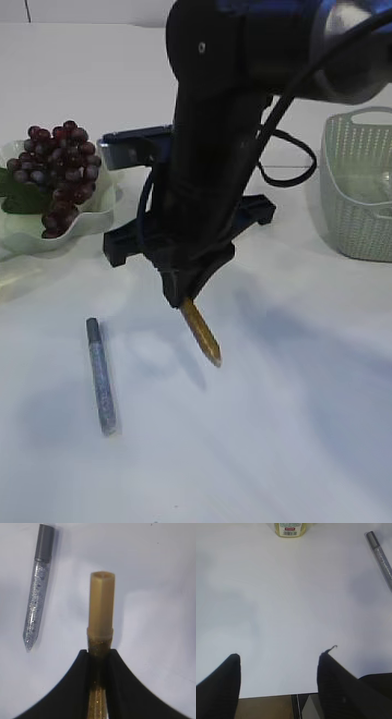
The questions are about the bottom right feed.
Check whether the silver glitter glue tube at 384,563 lies right of the TCP.
yes
vertical distance from gripper axis to the silver glitter glue tube at 384,563 (tool frame), in centimetres? Answer in a sentence.
Shift 2.7 cm up to line up.
Would the silver glitter glue tube at 384,563 remain out ahead of the end effector after it moves 18 cm forward?
yes
